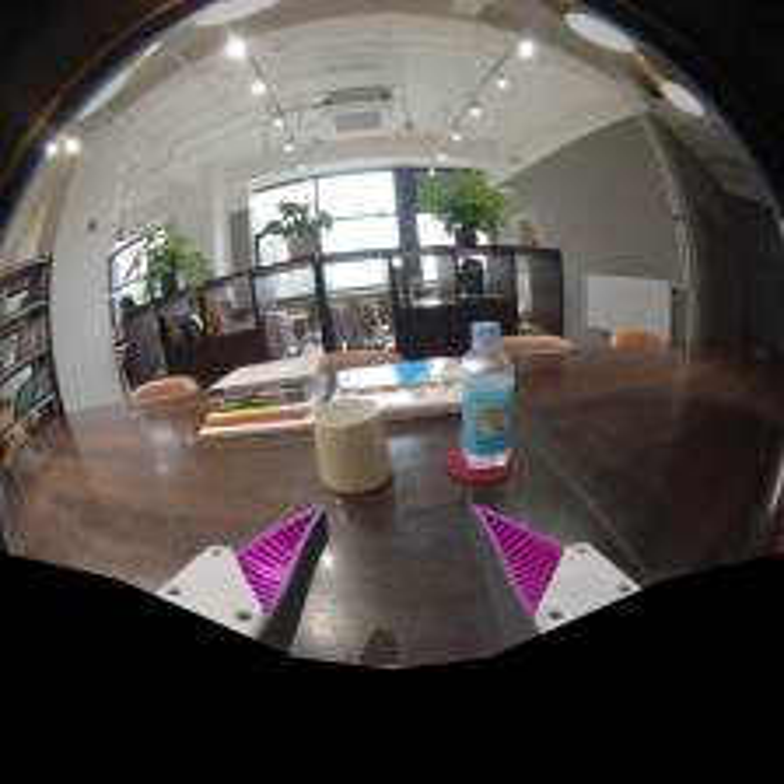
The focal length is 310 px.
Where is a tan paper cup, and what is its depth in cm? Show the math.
Pixel: (351, 449)
Edge pixels: (316, 452), (385, 440)
Apparent size = √((385 − 316)² + (452 − 440)²) = 70 px
Physical size ≈ 8.0 cm
Distance = focal length × physical size / apparent size = 310 × 8.0 / 70 = 35.4 cm
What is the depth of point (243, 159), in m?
4.14
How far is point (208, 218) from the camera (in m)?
4.36
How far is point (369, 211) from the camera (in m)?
5.40
